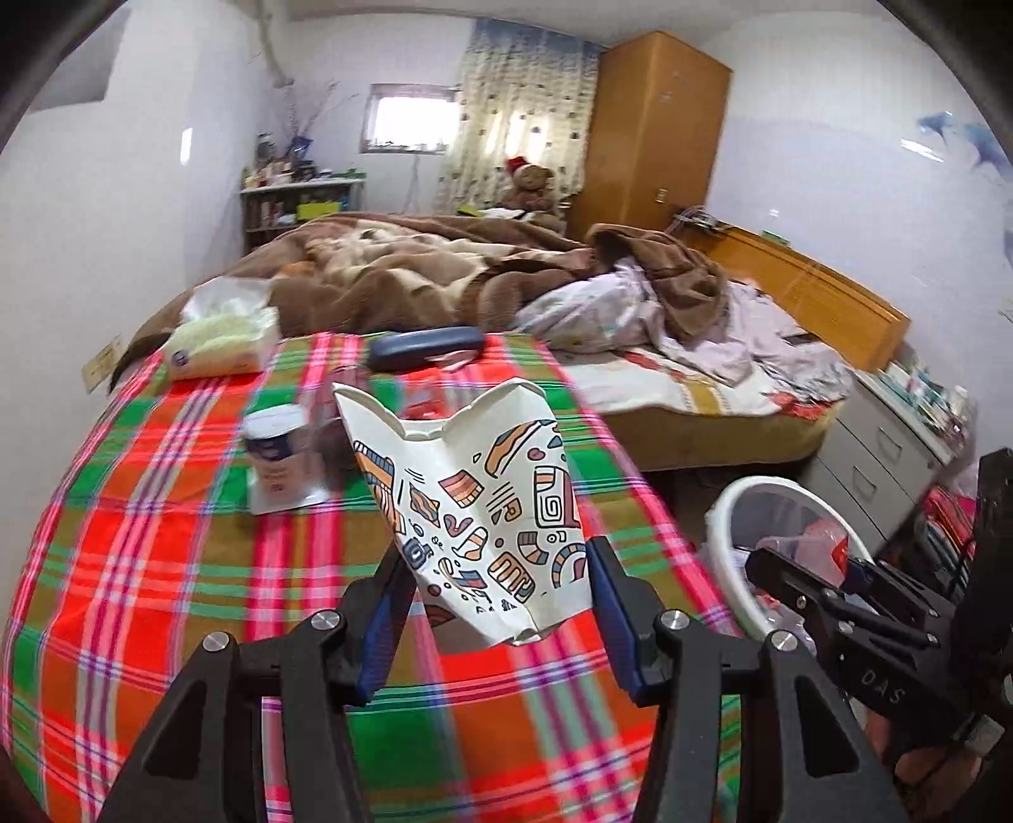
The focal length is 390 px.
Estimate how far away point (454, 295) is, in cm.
69.8
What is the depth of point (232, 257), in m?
1.621
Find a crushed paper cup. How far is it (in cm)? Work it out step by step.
Pixel: (469, 507)
Edge pixels: (390, 529), (567, 467)
Size in pixels = √((567 - 390)² + (529 - 467)²) = 188 px
Actual size ≈ 5.4 cm
Distance = focal length · actual size / size in pixels = 390 · 5.4 / 188 = 11.2 cm
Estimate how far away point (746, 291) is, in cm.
135.5
